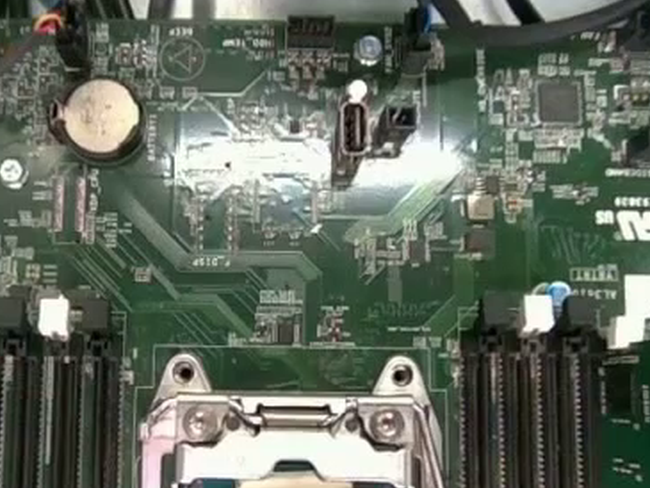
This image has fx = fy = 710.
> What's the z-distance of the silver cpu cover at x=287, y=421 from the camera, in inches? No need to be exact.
About 7 inches.
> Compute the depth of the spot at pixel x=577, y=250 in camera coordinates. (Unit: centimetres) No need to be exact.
About 19 centimetres.
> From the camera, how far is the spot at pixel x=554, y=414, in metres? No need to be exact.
About 0.18 metres.
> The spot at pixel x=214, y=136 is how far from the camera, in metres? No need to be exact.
About 0.19 metres.
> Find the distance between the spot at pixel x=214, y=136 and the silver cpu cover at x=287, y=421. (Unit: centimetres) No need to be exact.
About 8 centimetres.
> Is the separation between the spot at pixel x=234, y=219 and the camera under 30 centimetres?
Yes.
